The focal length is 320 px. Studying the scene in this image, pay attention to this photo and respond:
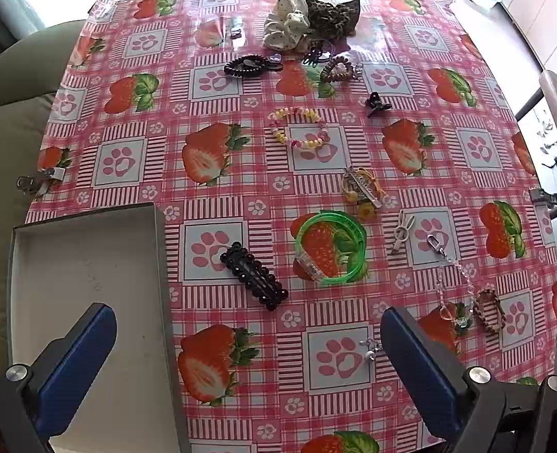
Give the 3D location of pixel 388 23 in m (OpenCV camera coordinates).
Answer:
(0.211, -0.364, 0.466)

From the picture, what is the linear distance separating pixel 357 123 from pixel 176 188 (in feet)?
0.80

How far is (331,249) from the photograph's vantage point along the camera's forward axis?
1.105ft

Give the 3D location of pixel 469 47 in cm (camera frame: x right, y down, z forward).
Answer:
(38.6, -34.0, 46.3)

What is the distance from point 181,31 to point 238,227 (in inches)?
14.49

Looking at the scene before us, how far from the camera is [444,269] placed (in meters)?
0.33

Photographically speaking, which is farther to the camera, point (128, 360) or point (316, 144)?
point (316, 144)

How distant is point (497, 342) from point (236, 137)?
42.1 cm

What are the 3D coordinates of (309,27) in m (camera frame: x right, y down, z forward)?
(0.058, -0.316, 0.435)

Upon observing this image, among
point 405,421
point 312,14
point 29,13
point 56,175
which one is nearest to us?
point 405,421

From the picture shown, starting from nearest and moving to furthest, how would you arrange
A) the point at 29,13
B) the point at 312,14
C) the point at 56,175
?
the point at 56,175
the point at 312,14
the point at 29,13

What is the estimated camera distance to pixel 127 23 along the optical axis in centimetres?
45.4

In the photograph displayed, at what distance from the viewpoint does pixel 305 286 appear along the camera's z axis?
0.32 meters

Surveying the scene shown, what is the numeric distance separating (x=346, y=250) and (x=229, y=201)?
140mm

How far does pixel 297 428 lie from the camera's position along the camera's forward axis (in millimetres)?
279

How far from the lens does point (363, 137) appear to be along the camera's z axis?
0.38 metres

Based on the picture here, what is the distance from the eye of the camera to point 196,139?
374 mm

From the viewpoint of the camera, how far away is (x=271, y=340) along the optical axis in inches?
12.08

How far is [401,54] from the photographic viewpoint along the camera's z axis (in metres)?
0.44

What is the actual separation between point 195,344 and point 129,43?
490 mm

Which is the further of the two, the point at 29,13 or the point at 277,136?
the point at 29,13

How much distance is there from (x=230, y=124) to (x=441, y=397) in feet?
1.22

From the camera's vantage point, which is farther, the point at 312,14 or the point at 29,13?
the point at 29,13
